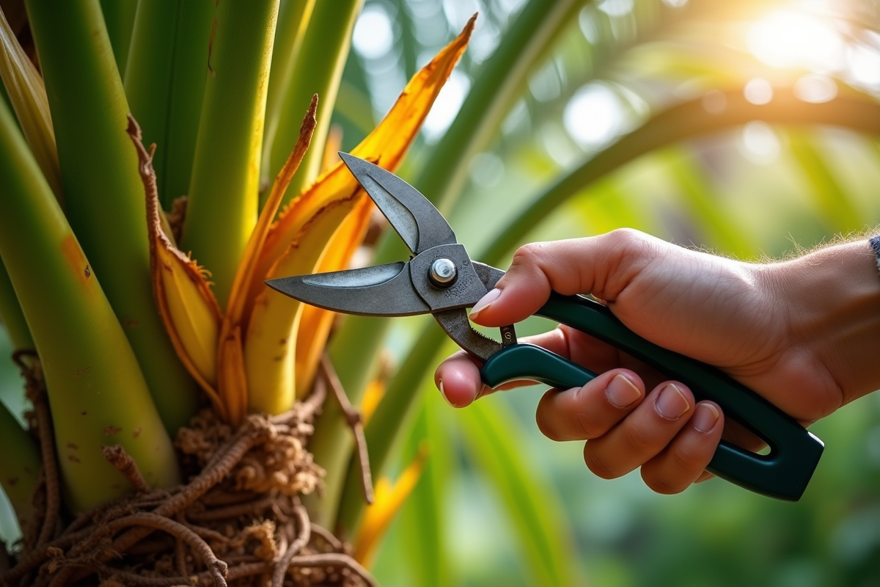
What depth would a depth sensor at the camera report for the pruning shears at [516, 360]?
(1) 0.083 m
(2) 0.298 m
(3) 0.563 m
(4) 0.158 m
2
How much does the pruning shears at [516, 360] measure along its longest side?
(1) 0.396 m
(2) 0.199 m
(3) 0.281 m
2
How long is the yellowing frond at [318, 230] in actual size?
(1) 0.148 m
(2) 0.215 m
1
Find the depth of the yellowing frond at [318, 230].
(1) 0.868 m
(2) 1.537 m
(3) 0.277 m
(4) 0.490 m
3
